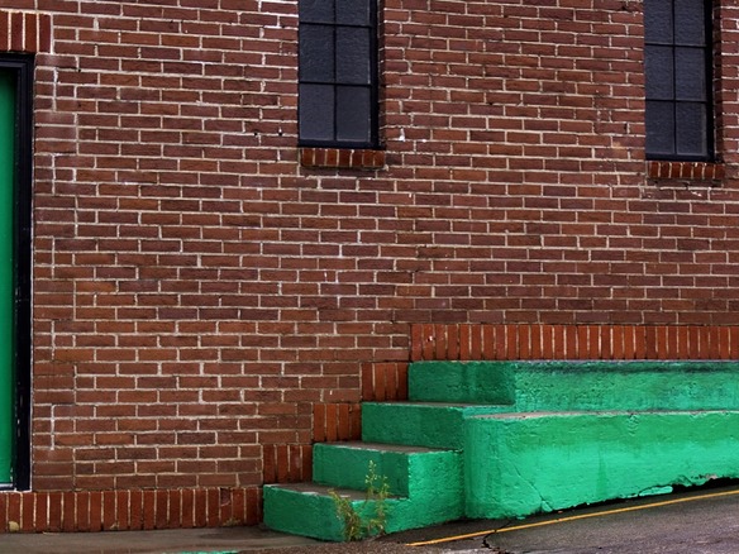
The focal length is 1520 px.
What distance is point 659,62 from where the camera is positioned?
1025 centimetres

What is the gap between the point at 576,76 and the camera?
32.4 ft

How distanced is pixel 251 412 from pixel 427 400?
1.06m

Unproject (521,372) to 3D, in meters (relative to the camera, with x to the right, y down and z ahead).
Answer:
(0.84, 0.53, 8.37)

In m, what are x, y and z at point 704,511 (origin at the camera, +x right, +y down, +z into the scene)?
(1.71, 1.20, 7.77)

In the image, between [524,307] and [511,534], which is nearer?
[511,534]

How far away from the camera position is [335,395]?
9274mm

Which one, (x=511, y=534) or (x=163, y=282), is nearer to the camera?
(x=511, y=534)

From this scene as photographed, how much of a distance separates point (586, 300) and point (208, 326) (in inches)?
98.5

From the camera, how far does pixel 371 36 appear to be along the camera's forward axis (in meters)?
9.61

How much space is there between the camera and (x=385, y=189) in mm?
9445

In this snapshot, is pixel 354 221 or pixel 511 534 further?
pixel 354 221

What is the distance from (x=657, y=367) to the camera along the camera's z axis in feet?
28.7

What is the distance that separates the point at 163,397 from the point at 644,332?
317cm

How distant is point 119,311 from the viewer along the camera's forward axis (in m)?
8.84

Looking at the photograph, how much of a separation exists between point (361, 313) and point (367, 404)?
1.85 feet

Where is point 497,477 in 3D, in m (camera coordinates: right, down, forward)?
(0.67, 1.05, 7.94)

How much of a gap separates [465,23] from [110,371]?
10.2 feet

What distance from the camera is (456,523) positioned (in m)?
8.09

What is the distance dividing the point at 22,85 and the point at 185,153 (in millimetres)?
1018

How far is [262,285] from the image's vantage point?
9.16m
